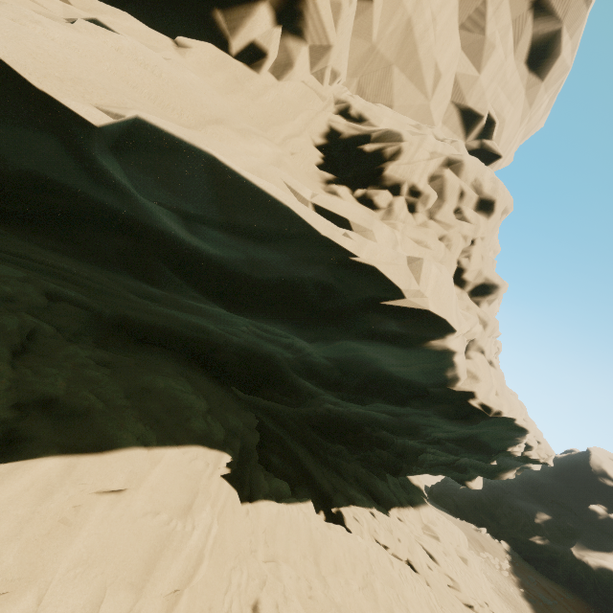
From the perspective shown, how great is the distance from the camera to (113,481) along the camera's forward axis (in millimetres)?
5598

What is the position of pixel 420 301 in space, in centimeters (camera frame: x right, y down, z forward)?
(173, -8, 464)

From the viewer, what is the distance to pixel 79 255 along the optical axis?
4.48 meters

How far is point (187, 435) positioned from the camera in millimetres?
7742

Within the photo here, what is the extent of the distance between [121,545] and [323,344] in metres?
4.84

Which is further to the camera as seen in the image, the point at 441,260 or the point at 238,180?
the point at 441,260

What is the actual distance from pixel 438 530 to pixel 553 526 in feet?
120

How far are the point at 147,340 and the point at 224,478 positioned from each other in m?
7.38

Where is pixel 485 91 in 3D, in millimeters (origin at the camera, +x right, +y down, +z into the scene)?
(9853, -11861, 16906)

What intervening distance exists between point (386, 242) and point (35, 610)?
7.29m

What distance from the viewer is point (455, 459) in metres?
21.1

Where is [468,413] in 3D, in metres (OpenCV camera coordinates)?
(4.94, 3.25, 9.32)

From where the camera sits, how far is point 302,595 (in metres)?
7.57

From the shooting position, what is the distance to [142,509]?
5.73 meters

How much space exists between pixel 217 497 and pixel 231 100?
9343 mm

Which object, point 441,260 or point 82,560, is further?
point 441,260

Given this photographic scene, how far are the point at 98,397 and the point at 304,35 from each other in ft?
33.6

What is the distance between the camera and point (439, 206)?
8.62 metres

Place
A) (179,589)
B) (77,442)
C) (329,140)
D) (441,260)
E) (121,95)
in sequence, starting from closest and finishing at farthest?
1. (121,95)
2. (179,589)
3. (77,442)
4. (441,260)
5. (329,140)

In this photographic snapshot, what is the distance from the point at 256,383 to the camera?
12523mm

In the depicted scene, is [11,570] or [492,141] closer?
[11,570]

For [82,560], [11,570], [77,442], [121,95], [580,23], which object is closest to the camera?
[121,95]

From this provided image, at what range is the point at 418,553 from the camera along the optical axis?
1565 centimetres
